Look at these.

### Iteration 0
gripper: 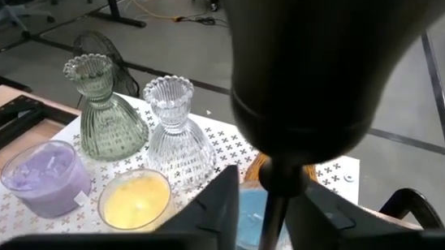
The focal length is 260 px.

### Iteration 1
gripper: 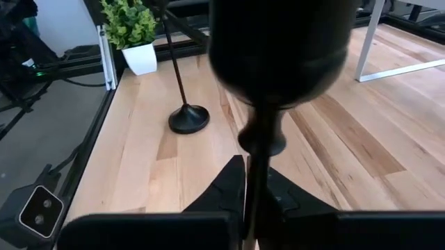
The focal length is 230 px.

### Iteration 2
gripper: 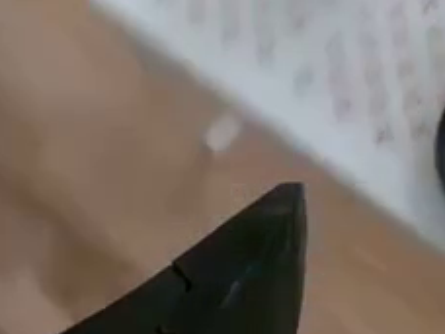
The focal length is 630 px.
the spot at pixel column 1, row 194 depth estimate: 0.4 m.
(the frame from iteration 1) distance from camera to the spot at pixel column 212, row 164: 0.3 m.
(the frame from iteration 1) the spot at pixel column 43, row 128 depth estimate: 0.4 m.
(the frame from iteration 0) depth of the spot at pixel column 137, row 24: 2.9 m.
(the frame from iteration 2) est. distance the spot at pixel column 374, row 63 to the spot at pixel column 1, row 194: 0.3 m.
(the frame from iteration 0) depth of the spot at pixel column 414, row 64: 2.3 m.
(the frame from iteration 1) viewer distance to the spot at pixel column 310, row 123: 0.4 m.
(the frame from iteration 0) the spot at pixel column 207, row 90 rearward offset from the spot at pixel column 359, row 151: 0.5 m.
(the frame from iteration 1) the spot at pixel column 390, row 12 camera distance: 0.6 m.
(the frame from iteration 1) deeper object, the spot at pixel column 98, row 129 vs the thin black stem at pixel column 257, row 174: The spot at pixel column 98, row 129.
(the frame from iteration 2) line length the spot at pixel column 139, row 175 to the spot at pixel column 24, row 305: 0.1 m.
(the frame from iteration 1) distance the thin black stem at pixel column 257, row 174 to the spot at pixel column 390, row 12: 0.8 m.
